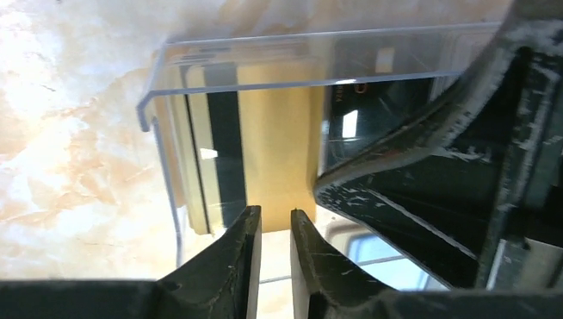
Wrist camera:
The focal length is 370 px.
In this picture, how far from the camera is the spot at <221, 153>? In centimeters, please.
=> Somewhere near 16.1 cm.
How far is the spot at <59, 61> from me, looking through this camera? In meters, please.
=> I'd say 0.159 m.
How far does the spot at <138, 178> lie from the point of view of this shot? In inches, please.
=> Its depth is about 7.7 in.
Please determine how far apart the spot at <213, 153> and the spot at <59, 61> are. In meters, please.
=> 0.077 m or so.
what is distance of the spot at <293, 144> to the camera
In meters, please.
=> 0.166 m, roughly.
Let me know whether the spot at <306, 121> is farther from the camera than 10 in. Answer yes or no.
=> no
